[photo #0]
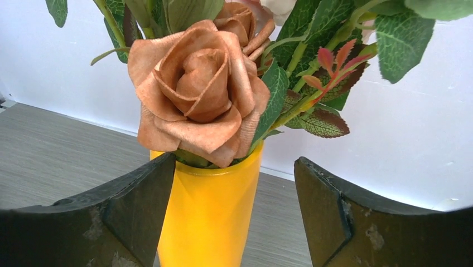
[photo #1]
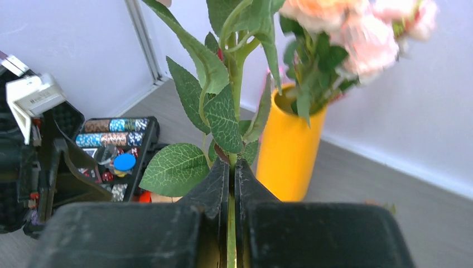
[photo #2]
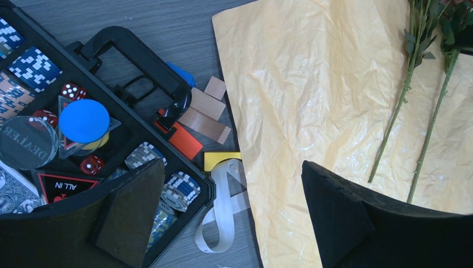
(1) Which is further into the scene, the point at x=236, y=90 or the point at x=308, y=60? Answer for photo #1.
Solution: The point at x=308, y=60
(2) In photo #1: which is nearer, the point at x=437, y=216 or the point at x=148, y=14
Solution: The point at x=437, y=216
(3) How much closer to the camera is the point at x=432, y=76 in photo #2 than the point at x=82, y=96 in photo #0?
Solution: 13.0cm
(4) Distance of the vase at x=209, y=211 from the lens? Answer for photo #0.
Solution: 18.6cm
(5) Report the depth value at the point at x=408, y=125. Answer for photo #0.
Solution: 39.4cm
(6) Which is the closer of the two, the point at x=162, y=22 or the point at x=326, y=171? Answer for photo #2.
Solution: The point at x=326, y=171
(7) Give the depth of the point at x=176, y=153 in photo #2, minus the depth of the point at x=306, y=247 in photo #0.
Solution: -12.7cm
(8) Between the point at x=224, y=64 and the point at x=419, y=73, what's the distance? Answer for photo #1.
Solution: 51.2cm
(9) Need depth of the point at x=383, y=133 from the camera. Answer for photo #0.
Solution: 41.5cm
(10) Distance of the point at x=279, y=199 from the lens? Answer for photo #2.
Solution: 34.4cm
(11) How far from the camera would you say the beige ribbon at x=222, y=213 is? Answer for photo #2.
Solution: 33.1cm
